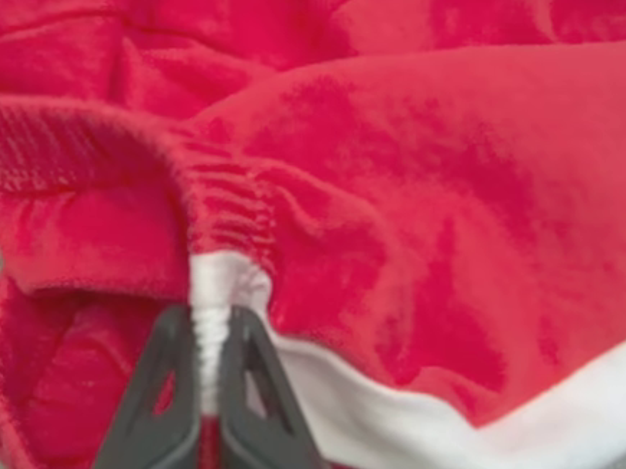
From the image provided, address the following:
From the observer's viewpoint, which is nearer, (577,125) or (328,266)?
(328,266)

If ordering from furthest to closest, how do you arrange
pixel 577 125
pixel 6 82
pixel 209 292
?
1. pixel 577 125
2. pixel 6 82
3. pixel 209 292

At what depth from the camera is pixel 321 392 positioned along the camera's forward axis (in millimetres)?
109

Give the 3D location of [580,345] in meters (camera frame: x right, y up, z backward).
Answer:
(0.047, -0.020, -0.132)

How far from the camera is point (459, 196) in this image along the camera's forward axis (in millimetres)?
133

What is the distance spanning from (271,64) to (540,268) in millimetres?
69

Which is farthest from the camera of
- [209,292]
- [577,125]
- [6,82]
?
[577,125]

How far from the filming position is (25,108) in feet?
0.35

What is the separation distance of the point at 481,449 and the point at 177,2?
4.02 inches

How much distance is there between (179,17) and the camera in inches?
5.64

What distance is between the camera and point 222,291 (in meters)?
0.10

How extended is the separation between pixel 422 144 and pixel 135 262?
0.06m

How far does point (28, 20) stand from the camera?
0.408 ft

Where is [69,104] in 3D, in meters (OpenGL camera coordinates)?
(-0.038, 0.021, -0.107)

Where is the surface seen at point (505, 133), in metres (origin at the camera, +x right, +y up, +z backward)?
(0.034, 0.018, -0.136)

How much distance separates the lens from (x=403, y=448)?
0.363 ft

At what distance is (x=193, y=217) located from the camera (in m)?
0.10

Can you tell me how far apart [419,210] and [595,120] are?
4.1 centimetres

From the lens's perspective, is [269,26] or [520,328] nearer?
[520,328]

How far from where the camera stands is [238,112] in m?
0.12

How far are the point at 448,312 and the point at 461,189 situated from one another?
0.076 feet

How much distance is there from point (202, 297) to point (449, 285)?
0.05 metres
